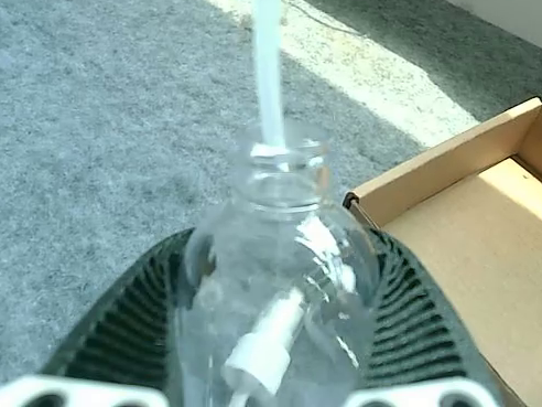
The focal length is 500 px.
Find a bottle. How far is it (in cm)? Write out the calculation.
Pixel: (279, 275)
Edge pixels: (182, 264), (378, 264)
Span in the image = 378 − 182 = 196 px
Physical span ≈ 4.0 cm
Depth = focal length × physical span / span in the image = 500 × 4.0 / 196 = 10.2 cm
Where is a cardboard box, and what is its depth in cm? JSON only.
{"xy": [517, 211], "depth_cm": 27.7}
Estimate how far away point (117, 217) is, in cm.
23.5
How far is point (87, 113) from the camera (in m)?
0.278
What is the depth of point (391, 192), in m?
0.231
